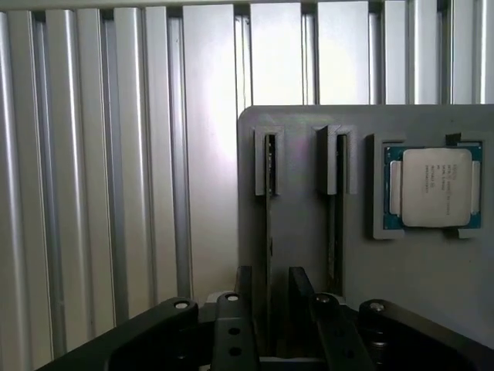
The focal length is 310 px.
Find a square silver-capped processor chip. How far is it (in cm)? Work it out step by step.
Position in the image: (436, 191)
Endpoints: (436, 148), (436, 226)
Size in pixels = 226 - 148 = 78 px
Physical size ≈ 4.2 cm
Depth = focal length · physical size / size in pixels = 310 · 4.2 / 78 = 16.7 cm
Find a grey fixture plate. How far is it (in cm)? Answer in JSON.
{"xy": [436, 273], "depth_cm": 17.7}
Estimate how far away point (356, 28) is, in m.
0.178
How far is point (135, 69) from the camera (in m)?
0.179
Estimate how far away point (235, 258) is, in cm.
18.1
